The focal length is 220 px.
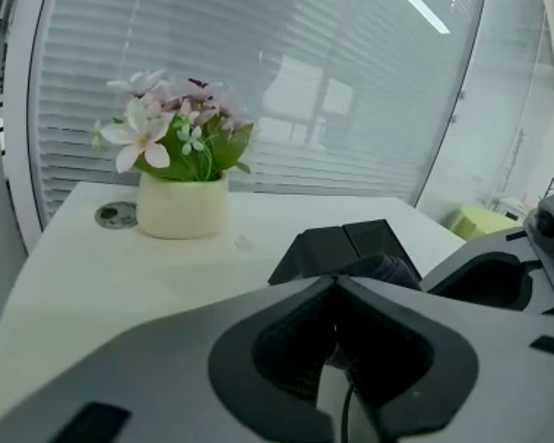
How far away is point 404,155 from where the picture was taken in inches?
22.76

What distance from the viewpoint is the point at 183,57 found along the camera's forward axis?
11.71 inches

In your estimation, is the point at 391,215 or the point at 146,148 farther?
the point at 391,215

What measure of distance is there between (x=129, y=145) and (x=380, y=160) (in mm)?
576

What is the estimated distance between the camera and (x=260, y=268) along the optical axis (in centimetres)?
29.7

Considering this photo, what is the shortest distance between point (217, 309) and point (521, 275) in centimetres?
18.4

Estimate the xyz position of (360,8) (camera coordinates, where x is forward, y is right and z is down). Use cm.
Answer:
(29.9, 15.0, -43.9)

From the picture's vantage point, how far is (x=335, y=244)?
198 mm

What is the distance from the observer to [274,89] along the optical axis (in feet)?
1.219

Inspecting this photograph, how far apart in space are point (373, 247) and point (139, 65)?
42.4 cm

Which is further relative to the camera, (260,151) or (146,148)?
(260,151)

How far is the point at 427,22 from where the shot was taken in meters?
0.338

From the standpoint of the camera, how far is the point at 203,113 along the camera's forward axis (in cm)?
25.2

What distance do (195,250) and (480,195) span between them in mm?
1470

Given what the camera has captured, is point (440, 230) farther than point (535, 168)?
No

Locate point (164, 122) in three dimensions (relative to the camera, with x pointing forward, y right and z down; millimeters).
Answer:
(184, -105, -84)

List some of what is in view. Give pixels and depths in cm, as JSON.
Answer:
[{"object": "pale flower pot", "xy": [181, 208], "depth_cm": 27.8}]

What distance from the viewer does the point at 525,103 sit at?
0.719 meters
